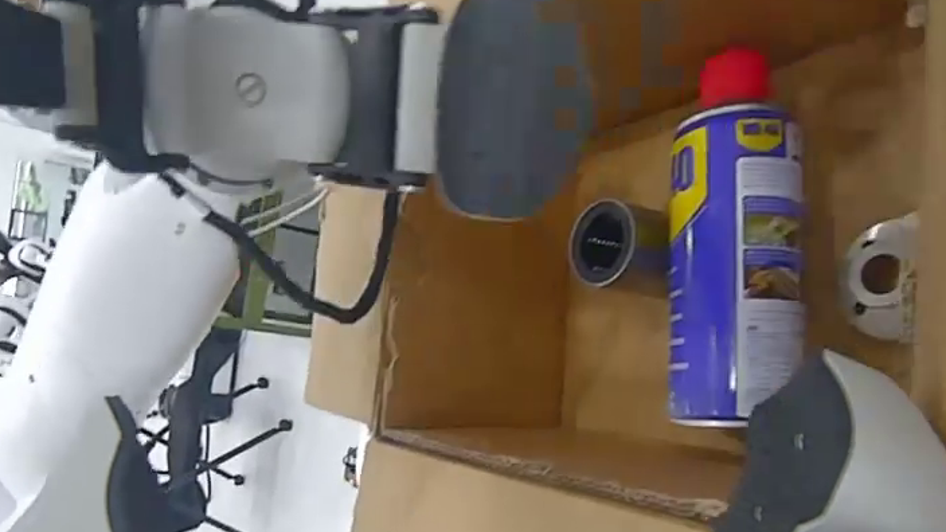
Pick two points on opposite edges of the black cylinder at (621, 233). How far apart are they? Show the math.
Physical span ≈ 4.8 cm
Edge pixels: (615, 287), (626, 201)
Span in the image = √((626 − 615)² + (287 − 201)²) = 87 px
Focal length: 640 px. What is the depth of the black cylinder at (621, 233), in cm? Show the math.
Depth = focal length × physical span ÷ span in the image = 640 × 4.8 ÷ 87 = 35.3 cm
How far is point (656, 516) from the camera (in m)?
0.22
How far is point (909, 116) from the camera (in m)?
0.29
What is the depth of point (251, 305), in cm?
183.7
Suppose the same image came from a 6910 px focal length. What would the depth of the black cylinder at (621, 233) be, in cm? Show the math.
Depth = focal length × physical span ÷ span in the image = 6910 × 4.8 ÷ 87 = 381.2 cm
